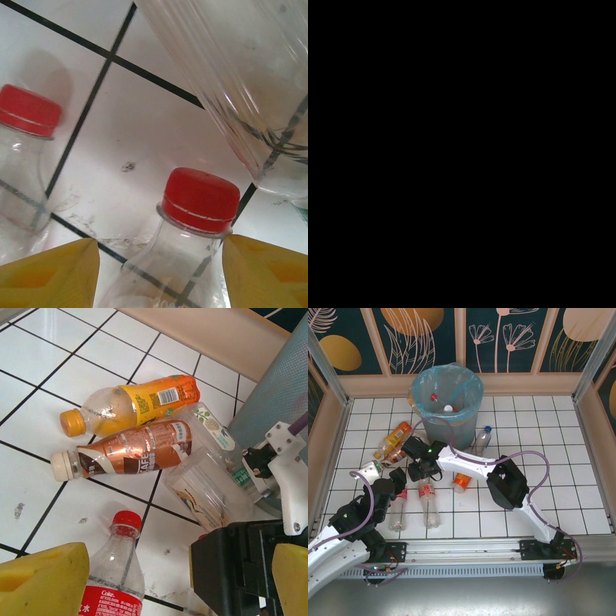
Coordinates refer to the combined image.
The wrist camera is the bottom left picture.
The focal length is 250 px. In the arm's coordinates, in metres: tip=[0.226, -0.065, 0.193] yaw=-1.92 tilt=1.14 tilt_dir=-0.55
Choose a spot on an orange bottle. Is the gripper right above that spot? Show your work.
Orange bottle: pixel (133, 405)
Where the gripper would land: (111, 602)
Error right in the picture ≈ -0.006 m, ignoring height (the point only appears right of the landing spot because of the viewpoint)
Error up in the picture ≈ 0.217 m
Picture right, in the arm's axes = (cos(yaw), sin(yaw)) = (cos(-1.92), sin(-1.92)) = (-0.342, -0.940)
Picture up, in the arm's axes = (-sin(yaw), cos(yaw)) = (0.940, -0.342)
Move = error right × picture right + error up × picture up = -0.006 × (-0.342, -0.940) + 0.217 × (0.940, -0.342) = (0.206, -0.069) m
New position = tip + move = (0.226, -0.065) + (0.206, -0.069) = (0.432, -0.134) m
Distance to move = √(0.206² + (-0.069)²) = 0.217 m
Lined up (within 0.02 m)? 0.217 ≥ 0.02, so no
